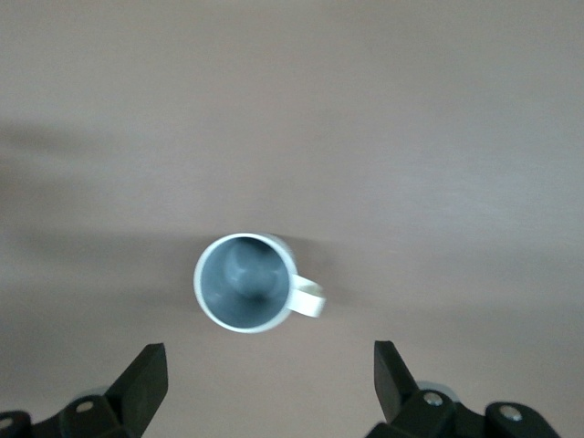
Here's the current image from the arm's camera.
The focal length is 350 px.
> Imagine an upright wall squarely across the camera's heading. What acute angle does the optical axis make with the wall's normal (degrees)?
Approx. 89 deg
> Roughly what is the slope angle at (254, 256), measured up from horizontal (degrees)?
Approx. 6 deg
